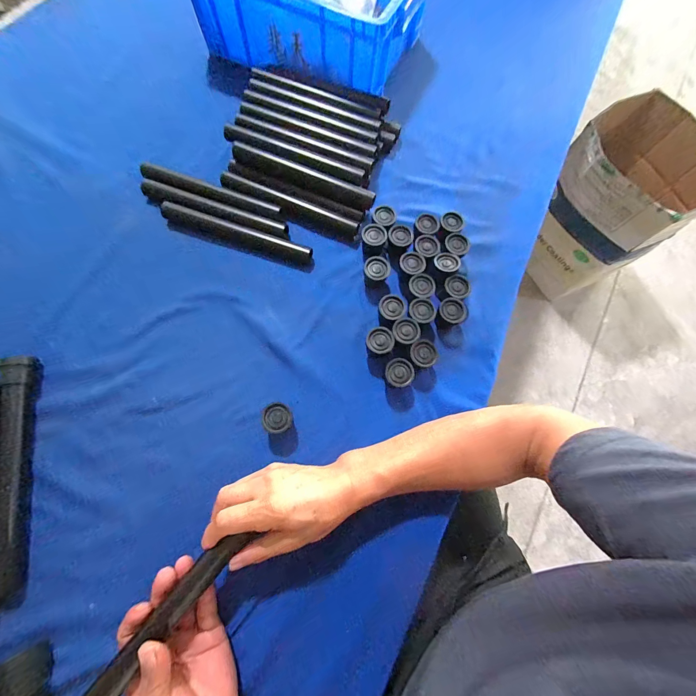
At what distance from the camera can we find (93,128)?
503 millimetres

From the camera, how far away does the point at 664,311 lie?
46.61 inches

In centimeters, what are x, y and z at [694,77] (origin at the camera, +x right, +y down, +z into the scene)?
(164.2, -128.3, 142.3)

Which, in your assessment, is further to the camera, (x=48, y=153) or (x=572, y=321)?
(x=572, y=321)

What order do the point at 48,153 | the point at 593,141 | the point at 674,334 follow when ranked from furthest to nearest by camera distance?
the point at 674,334 > the point at 593,141 > the point at 48,153

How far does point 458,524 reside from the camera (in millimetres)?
435

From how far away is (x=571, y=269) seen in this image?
1042 millimetres

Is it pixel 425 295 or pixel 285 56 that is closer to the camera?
pixel 425 295

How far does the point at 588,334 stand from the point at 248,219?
51.65 inches

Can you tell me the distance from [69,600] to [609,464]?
20.89 inches

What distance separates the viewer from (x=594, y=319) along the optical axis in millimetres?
1177

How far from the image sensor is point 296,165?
0.44 meters

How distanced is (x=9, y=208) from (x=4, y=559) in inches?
17.88

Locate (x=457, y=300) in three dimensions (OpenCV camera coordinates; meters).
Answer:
(0.144, -0.062, 0.394)

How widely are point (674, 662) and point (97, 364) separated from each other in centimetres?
55.8

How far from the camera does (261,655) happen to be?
1.022ft

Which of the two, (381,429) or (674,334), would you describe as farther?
(674,334)

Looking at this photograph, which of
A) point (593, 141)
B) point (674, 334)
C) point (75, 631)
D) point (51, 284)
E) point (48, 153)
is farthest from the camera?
point (674, 334)

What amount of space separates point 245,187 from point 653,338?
156.2 cm

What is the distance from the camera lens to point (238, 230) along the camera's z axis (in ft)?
1.39

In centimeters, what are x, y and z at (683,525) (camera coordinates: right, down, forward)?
(20.7, 11.0, 18.5)

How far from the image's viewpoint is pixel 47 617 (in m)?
0.30

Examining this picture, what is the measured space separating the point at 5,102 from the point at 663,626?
0.94 m
